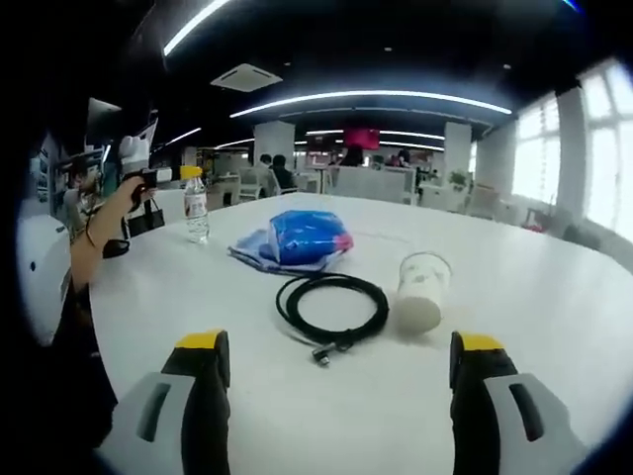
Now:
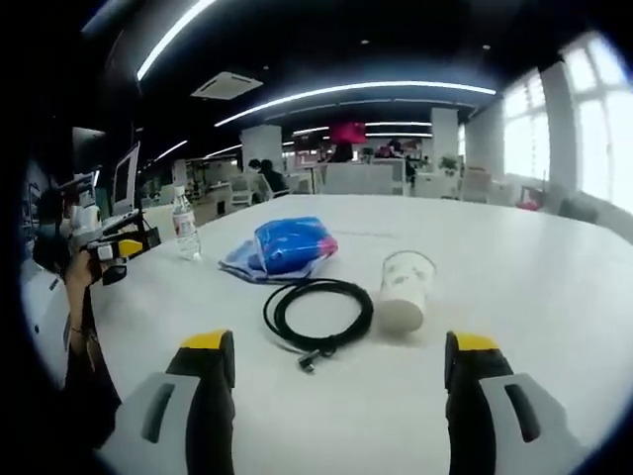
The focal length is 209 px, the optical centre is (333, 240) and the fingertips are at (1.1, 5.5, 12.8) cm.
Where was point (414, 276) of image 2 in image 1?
[434, 277]
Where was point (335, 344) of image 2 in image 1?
[352, 339]
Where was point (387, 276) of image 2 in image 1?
[406, 275]
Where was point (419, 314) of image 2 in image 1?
[438, 313]
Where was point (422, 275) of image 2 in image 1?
[441, 277]
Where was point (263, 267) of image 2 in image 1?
[276, 257]
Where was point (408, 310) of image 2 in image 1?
[428, 308]
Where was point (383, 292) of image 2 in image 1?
[401, 290]
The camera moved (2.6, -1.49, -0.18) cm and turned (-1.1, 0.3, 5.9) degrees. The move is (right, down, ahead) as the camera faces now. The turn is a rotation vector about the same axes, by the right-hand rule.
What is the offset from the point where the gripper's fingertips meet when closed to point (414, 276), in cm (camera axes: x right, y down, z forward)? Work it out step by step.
Same point in image 1: (434, 277)
Lens distortion: too large to triangulate
Estimated depth ≈ 21.4 cm
Right of the camera ≈ 8.8 cm
Down from the camera ≈ 3.9 cm
Offset = (right, down, depth) - fingertips = (8.8, 3.9, 21.4) - (1.1, 5.5, 12.8) = (7.7, -1.6, 8.6) cm
Would the fingertips close on that exact spot? no
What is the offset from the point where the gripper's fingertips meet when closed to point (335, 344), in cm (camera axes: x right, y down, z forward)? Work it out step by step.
Same point in image 1: (352, 339)
Lens distortion: small
Corrected for the turn = (352, 339) rotated by (1.1, -0.3, -5.9) degrees = (361, 332)
Shift in x = 361 - 335 = 26 px
Pixels from centre = 361 - 333 = 28 px
Depth = (focal length · move right - pixels from centre · move ahead) / shift = (209 · 2.6 - 28 · (-0.18)) / 26 = (543.4 - (-5.04)) / 26 = 548.44 / 26 = 21.1 cm
Right of the camera ≈ 0.2 cm
Down from the camera ≈ 11.5 cm
Offset = (right, down, depth) - fingertips = (0.2, 11.5, 21.1) - (1.1, 5.5, 12.8) = (-0.9, 6.0, 8.3) cm
Would the fingertips close on that exact spot? no
